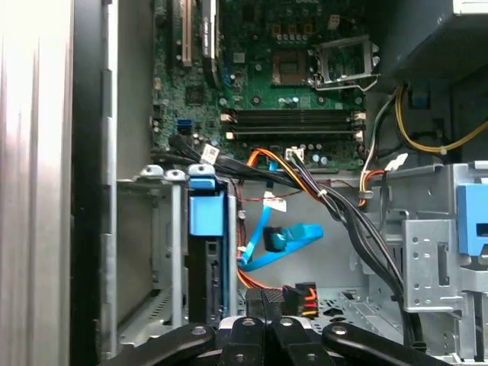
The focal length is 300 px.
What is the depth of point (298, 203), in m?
0.362
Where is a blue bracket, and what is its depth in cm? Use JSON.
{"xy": [471, 194], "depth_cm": 19.1}
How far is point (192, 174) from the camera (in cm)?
20.5
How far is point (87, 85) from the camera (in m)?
0.192
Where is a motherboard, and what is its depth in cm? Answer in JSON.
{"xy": [270, 74], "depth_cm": 35.0}
